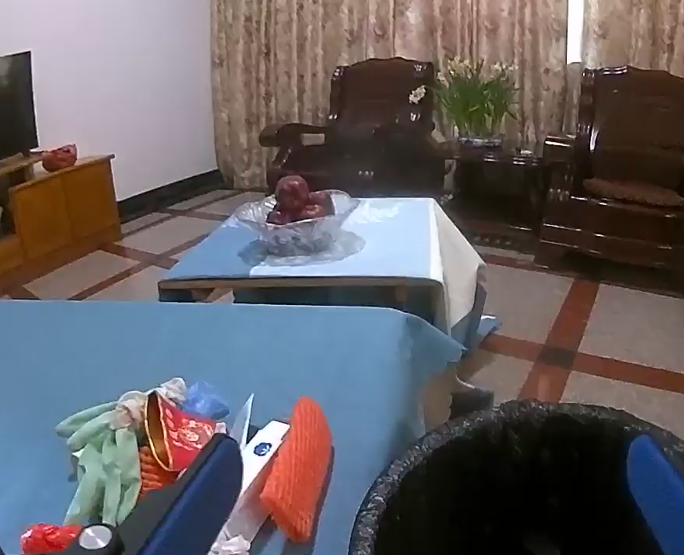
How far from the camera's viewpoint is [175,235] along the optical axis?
9.941 ft

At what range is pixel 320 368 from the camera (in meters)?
0.604

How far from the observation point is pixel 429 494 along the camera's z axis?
1.300 ft

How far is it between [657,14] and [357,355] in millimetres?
2626

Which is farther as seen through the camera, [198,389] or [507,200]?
[507,200]

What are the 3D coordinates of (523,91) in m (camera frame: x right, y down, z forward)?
(1.031, -1.118, 2.530)

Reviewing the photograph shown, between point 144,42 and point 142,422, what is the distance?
12.633ft

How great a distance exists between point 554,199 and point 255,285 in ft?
5.021

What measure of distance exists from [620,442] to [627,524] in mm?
98

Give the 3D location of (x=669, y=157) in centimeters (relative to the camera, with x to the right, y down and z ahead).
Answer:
(161.3, -63.6, 193.8)

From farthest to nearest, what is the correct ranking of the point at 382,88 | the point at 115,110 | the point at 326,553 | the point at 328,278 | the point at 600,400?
the point at 115,110, the point at 382,88, the point at 600,400, the point at 328,278, the point at 326,553

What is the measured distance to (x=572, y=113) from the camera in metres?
2.409

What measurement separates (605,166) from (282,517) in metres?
2.413

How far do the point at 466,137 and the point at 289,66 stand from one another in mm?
1830

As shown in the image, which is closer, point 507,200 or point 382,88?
point 507,200

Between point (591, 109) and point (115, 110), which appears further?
point (115, 110)

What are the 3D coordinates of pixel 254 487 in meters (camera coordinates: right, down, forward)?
(-0.078, 0.169, 0.362)

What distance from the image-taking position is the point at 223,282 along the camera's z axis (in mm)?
914

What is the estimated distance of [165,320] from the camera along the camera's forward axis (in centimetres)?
76.4

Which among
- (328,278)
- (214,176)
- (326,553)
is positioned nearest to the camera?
(326,553)

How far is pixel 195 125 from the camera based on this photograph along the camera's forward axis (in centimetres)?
399.8

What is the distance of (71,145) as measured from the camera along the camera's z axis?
2.796 metres

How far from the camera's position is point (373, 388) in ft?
1.817
